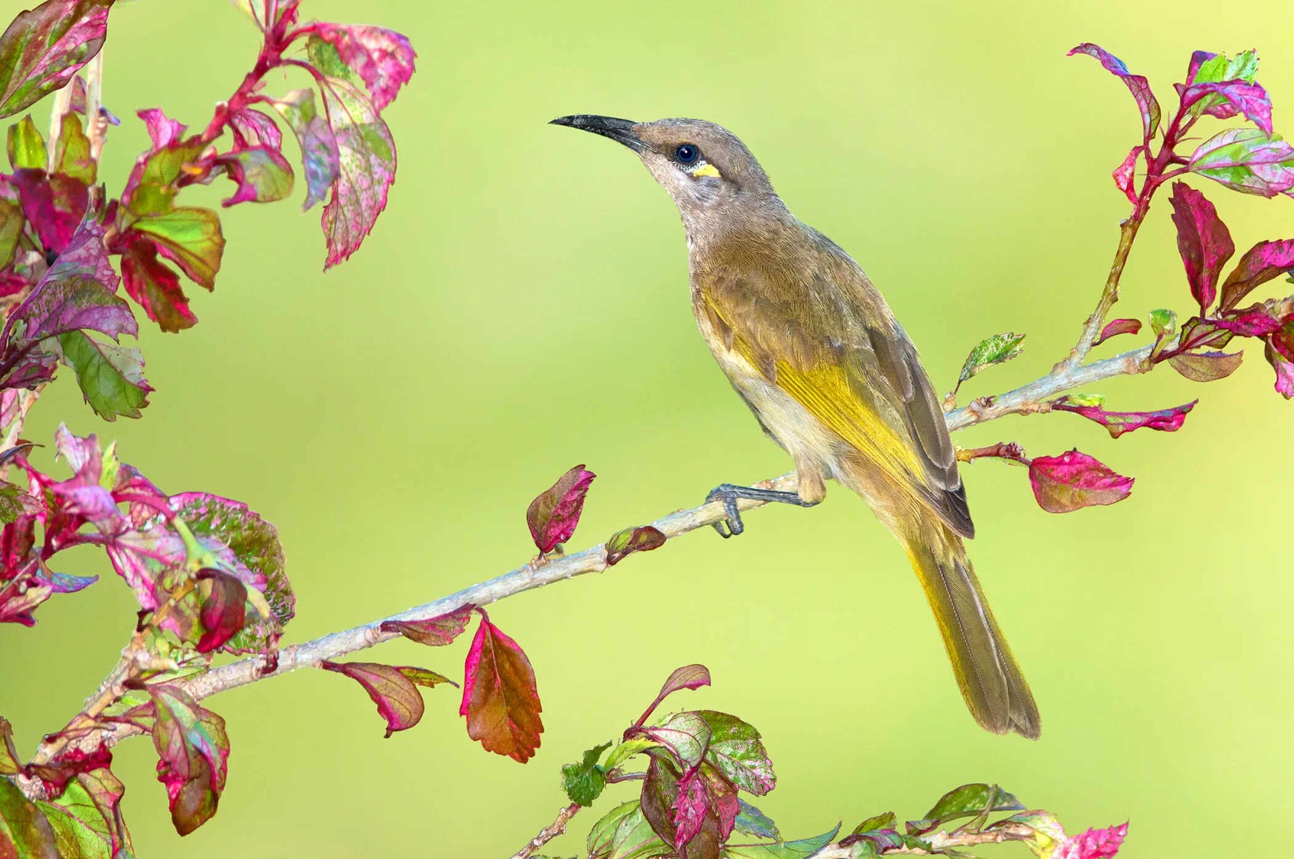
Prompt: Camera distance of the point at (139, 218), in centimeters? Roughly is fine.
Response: 19

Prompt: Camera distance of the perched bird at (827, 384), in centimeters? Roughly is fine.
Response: 34

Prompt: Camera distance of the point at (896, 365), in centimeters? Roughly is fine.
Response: 34

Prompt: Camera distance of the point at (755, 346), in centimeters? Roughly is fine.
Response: 35

